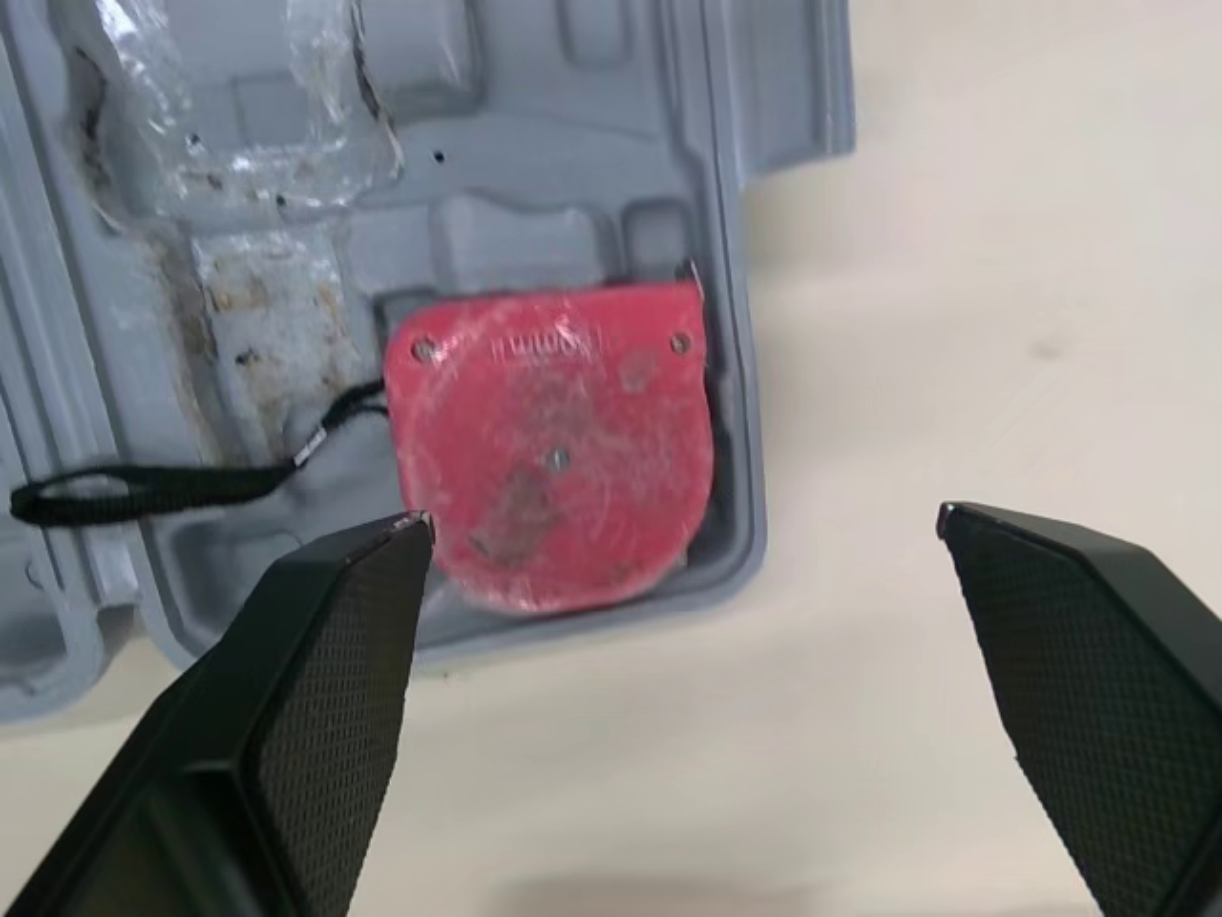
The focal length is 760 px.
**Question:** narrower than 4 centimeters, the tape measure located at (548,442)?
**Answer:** No.

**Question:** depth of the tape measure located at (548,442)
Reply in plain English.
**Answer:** From the lens, the tape measure located at (548,442) is about 143 millimeters away.

